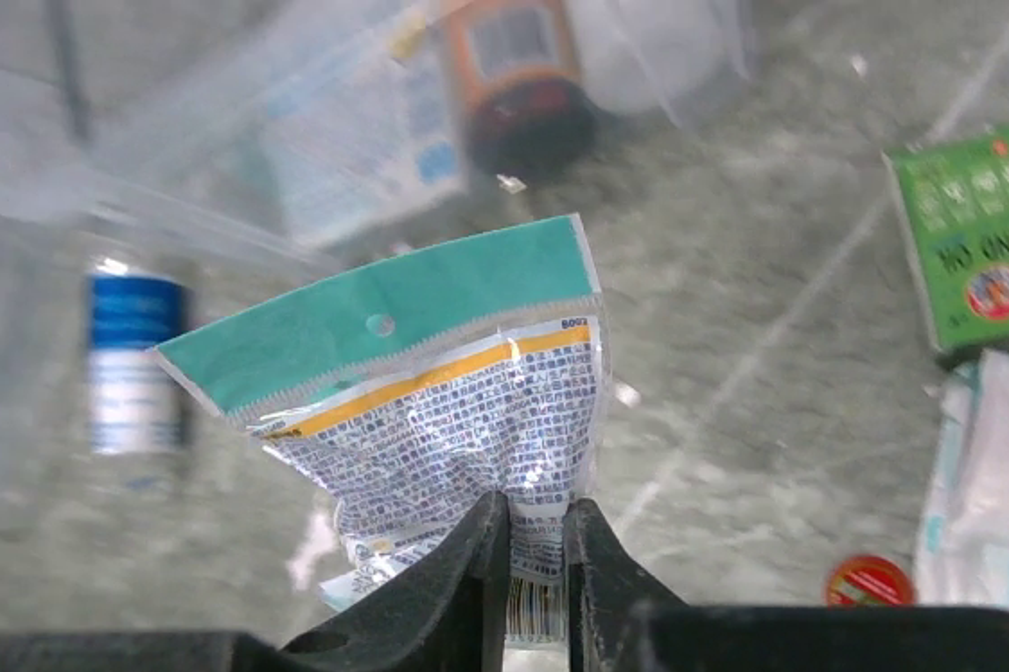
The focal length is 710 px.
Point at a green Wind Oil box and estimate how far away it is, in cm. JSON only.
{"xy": [975, 229], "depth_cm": 19.5}
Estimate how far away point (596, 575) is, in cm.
9.8
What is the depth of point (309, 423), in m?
0.139
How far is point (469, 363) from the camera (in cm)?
13.7
